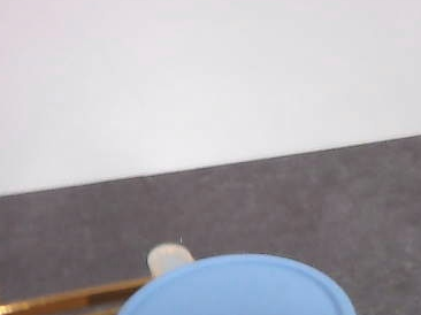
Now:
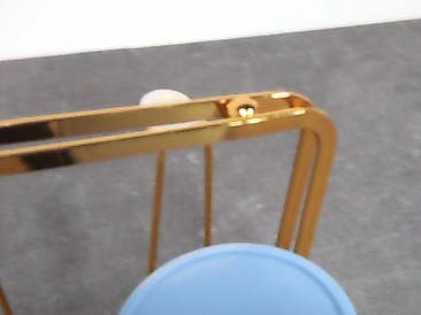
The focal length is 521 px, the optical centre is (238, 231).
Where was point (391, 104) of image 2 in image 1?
[384, 218]
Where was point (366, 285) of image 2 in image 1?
out of view
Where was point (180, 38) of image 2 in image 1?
[190, 164]
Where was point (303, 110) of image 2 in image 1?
moved
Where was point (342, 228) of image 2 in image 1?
out of view
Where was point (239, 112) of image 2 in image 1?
moved
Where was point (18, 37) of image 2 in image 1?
[47, 171]
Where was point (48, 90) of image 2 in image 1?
[72, 217]
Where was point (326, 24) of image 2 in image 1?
[321, 146]
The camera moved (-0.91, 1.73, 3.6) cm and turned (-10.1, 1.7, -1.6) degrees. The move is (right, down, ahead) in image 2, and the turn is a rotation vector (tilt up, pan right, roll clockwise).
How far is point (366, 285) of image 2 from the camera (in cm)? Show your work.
Match in image 1: out of view, so can't triangulate
Estimated depth ≈ 32.7 cm
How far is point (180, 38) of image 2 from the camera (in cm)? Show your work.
Match in image 1: (190, 164)
Lens distortion: small
Corrected for the turn = (190, 164) rotated by (10.1, -1.7, 1.6) degrees = (175, 65)
Shift in y = 65 - 38 = 27 px
Pixels from centre = 65 - 231 = -166 px
Depth = (focal length · move down - pixels from centre · move ahead) / shift = (521 · 1.73 - (-166) · 3.6) / 27 = (901.33 - (-597.6)) / 27 = 1498.93 / 27 = 55.5 cm
